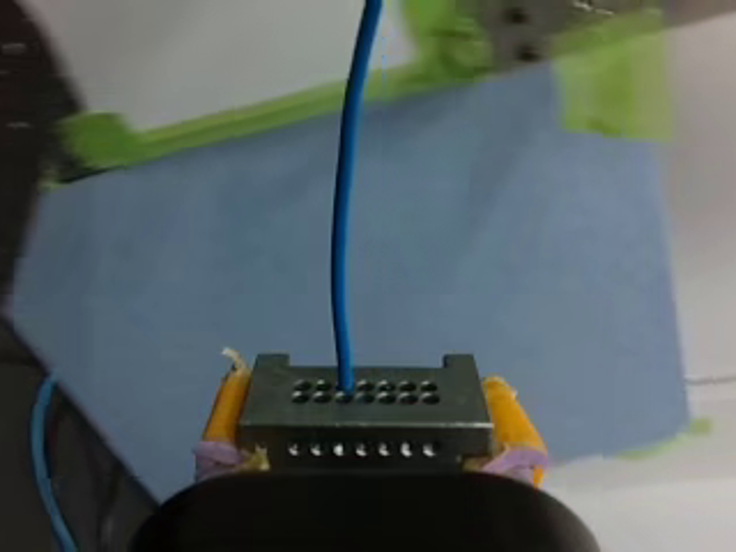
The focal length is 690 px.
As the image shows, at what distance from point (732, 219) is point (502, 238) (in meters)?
0.211

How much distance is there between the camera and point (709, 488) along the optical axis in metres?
0.910

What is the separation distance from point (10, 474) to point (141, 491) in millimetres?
189

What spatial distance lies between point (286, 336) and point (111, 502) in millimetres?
322

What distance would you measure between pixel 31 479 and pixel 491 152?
0.582m

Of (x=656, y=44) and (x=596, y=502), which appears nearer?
(x=656, y=44)

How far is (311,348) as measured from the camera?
2.381 ft

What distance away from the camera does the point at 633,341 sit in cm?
72.6

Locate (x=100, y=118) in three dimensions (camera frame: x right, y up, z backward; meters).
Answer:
(-0.215, 0.127, -0.559)

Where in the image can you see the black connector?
[362, 408]

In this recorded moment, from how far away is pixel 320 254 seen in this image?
2.189ft

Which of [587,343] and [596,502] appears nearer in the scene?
[587,343]

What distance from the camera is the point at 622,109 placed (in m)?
0.479

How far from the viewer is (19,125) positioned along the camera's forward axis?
455 millimetres

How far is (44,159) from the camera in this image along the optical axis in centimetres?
46.6

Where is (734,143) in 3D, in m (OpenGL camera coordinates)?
(0.299, 0.108, -0.575)

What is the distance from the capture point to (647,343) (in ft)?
2.388

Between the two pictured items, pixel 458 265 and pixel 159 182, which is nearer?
pixel 159 182
